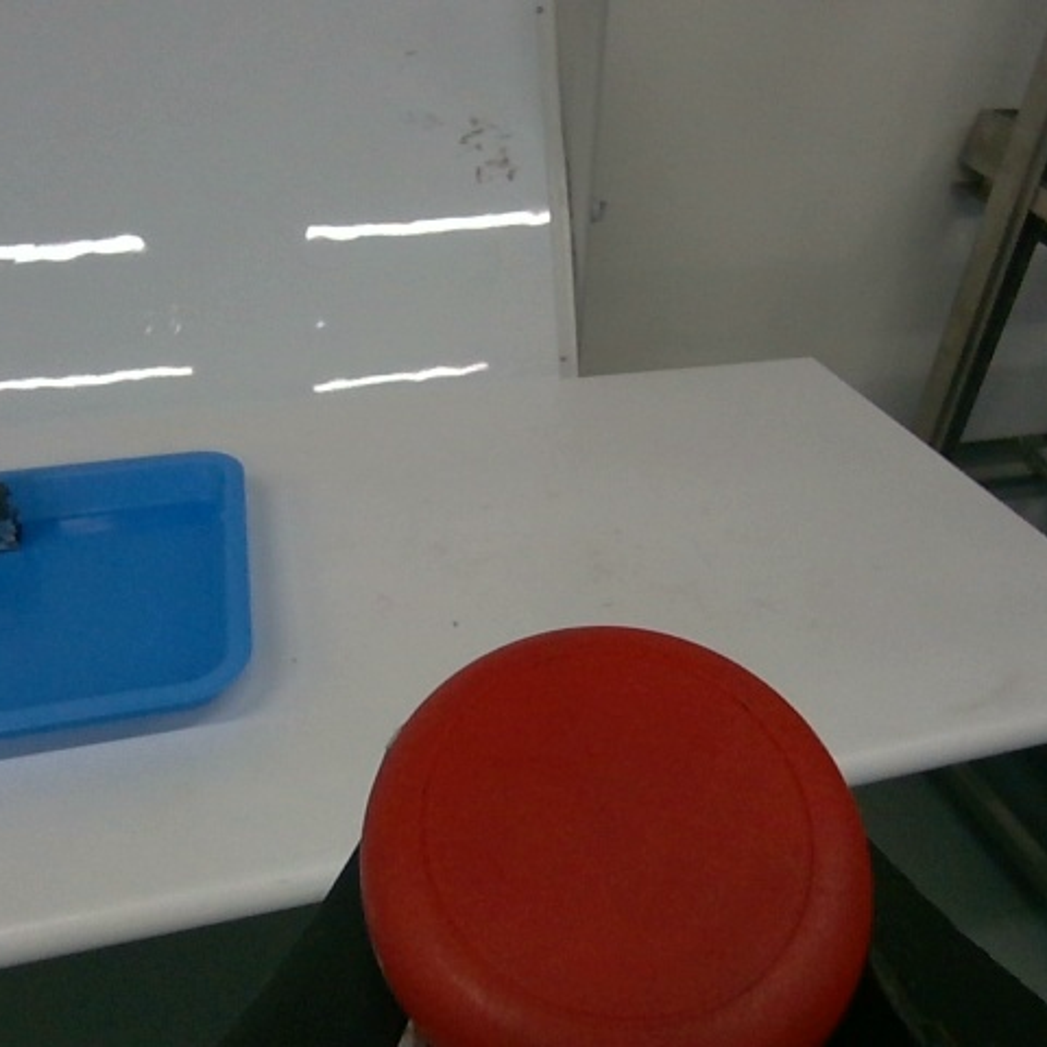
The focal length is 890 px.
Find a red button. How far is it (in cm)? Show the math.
Position in the image: (620, 838)
Edges: (363, 836), (864, 836)
Size in pixels = 864 − 363 = 501 px
Real size ≈ 3.9 cm
Depth = focal length × real size / size in pixels = 890 × 3.9 / 501 = 6.9 cm
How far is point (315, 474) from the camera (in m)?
0.69
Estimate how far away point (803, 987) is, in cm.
6.1
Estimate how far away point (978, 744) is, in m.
0.51
